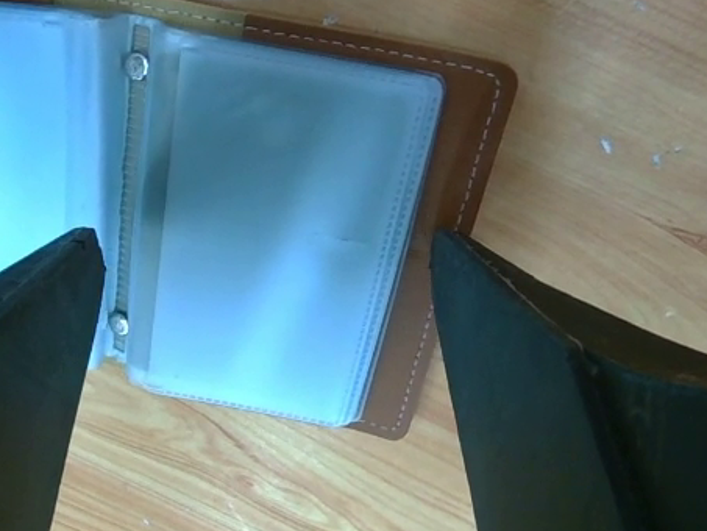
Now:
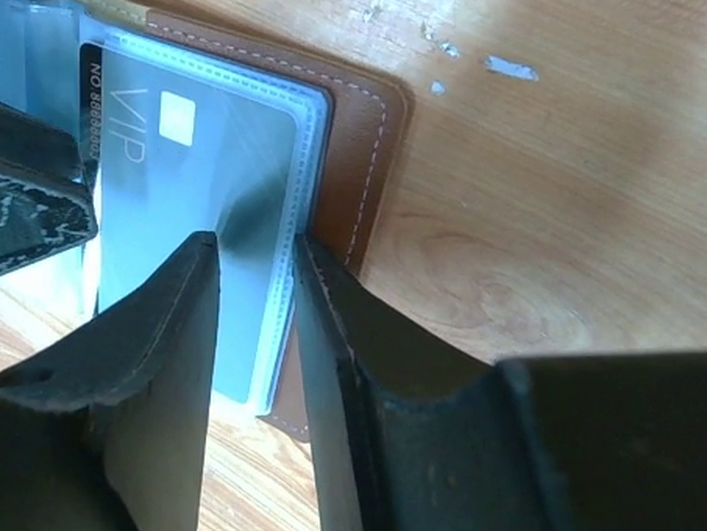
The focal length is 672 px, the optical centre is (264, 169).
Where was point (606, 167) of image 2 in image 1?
[517, 142]
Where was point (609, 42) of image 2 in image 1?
[523, 43]
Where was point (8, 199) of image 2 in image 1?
moved
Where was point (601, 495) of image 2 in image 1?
on the gripper
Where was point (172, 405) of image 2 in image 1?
on the gripper
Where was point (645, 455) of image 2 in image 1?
on the gripper
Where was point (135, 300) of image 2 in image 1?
on the gripper
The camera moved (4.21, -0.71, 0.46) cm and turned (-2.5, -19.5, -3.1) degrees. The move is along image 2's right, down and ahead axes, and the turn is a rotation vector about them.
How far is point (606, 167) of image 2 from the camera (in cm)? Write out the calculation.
Same point in image 1: (517, 142)
Lens distortion: small
Without the rotation = (517, 142) rotated by (2.5, 19.5, 3.1) degrees = (834, 127)
Parallax in x = 834 - 606 = 228 px
Pixels from centre = 834 - 264 = 570 px
Depth = (focal length × move right - pixels from centre × move ahead) / parallax = (672 × 4.21 - 570 × 0.46) / 228 = (2829.12 - 262.2) / 228 = 2566.92 / 228 = 11.3 cm
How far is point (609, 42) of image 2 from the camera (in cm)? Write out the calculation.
Same point in image 1: (523, 43)
Lens distortion: small
Without the rotation = (523, 43) rotated by (2.5, 19.5, 3.1) degrees = (854, 4)
Parallax in x = 854 - 609 = 245 px
Pixels from centre = 854 - 264 = 590 px
Depth = (focal length × move right - pixels from centre × move ahead) / parallax = (672 × 4.21 - 590 × 0.46) / 245 = (2829.12 - 271.4) / 245 = 2557.72 / 245 = 10.4 cm
